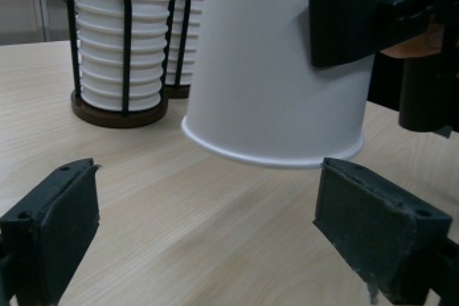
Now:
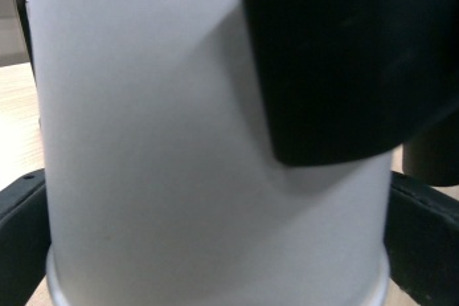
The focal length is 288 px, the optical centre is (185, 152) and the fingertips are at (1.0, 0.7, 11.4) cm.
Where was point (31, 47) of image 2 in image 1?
[74, 25]
